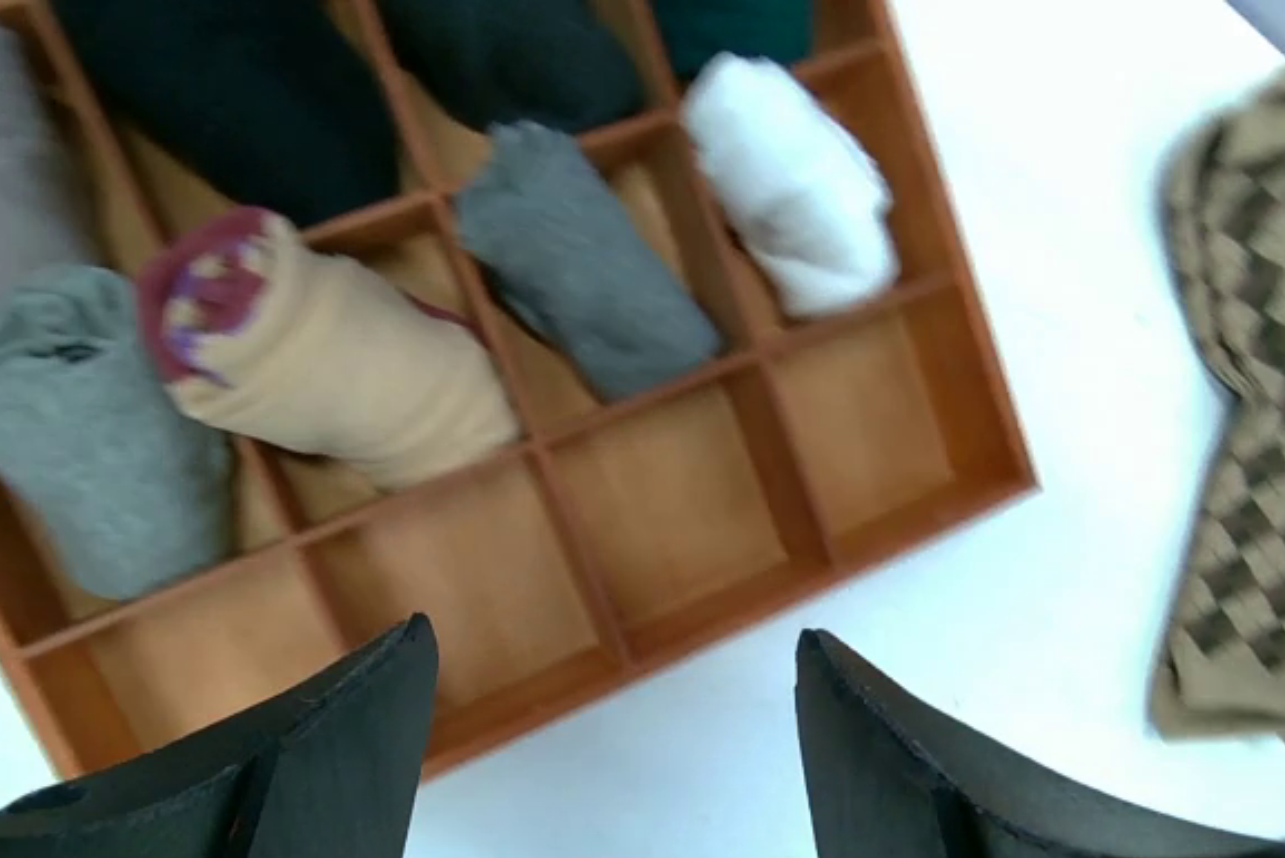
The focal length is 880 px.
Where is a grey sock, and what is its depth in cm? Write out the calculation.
Pixel: (551, 232)
Edges: (492, 159), (662, 383)
Apparent span = √((662 − 492)² + (383 − 159)²) = 281 px
True span ≈ 9.0 cm
Distance = focal length × true span ÷ apparent span = 880 × 9.0 ÷ 281 = 28.2 cm
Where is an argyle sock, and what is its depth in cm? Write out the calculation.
Pixel: (1248, 239)
Edges: (1254, 732), (1271, 82)
Apparent span = √((1271 − 1254)² + (732 − 82)²) = 650 px
True span ≈ 28.9 cm
Distance = focal length × true span ÷ apparent span = 880 × 28.9 ÷ 650 = 39.1 cm
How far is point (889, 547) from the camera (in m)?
0.325
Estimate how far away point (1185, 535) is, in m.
0.414
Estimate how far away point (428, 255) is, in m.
0.308
